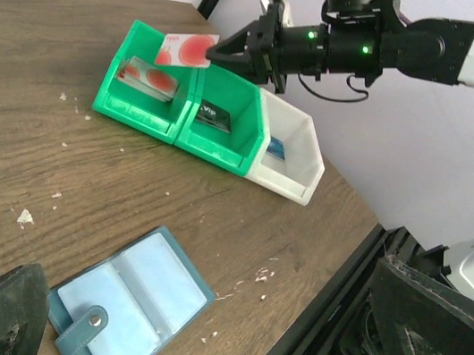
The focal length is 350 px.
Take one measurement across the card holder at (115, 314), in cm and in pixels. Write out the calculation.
Real span ≈ 16.2 cm
Edges: (59, 349), (195, 270)
Span in pixels = √((195 − 59)² + (349 − 270)²) = 157 px
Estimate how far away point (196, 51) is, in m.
0.477
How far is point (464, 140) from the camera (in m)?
0.649
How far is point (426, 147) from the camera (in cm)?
69.2
